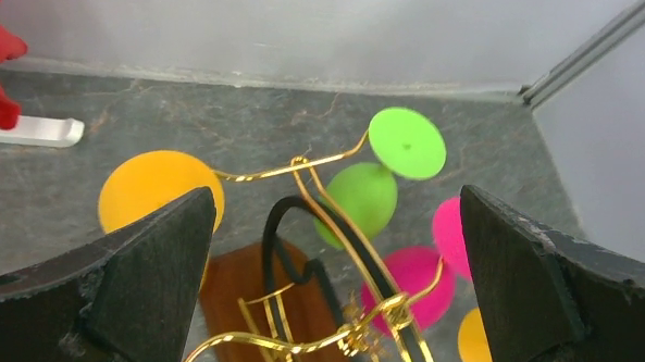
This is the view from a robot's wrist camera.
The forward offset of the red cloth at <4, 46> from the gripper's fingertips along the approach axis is 22.7 cm.
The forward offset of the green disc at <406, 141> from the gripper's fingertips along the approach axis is 16.3 cm.
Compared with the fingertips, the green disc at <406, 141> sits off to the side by 6.2 cm to the right.
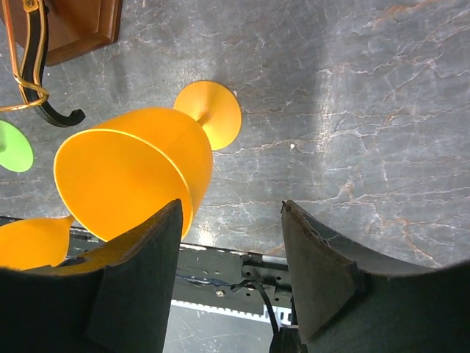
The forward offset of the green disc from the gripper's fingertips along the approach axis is 18.5 cm.
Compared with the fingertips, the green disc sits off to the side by 29.4 cm to the left.
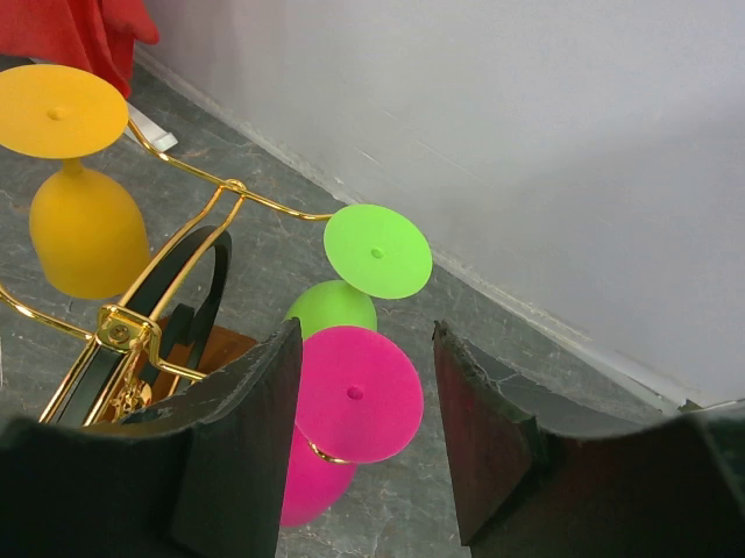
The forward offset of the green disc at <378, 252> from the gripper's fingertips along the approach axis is 12.1 cm.
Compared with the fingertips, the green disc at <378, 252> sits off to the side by 0.7 cm to the right.
